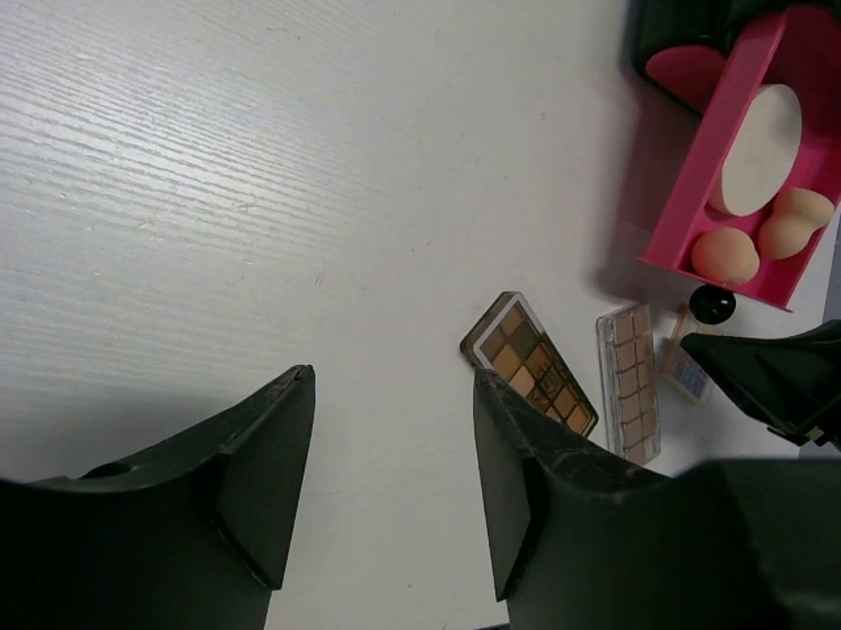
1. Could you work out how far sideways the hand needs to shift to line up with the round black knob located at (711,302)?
9 inches to the right.
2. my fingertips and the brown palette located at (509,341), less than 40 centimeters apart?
Yep.
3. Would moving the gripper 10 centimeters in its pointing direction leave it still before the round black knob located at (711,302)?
Yep.
